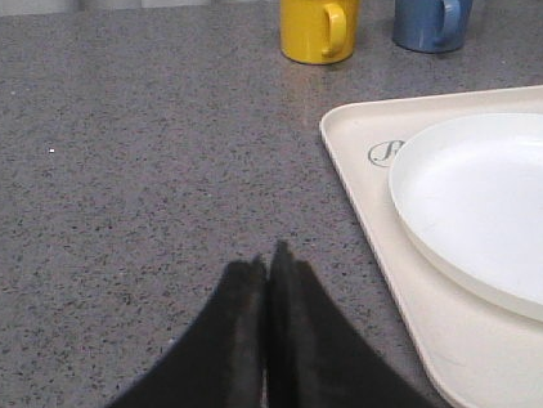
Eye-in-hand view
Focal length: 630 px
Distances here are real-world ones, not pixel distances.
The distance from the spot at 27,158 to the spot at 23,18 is 293 millimetres.
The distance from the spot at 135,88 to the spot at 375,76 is 207 millimetres.
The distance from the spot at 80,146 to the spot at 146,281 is 156 millimetres.
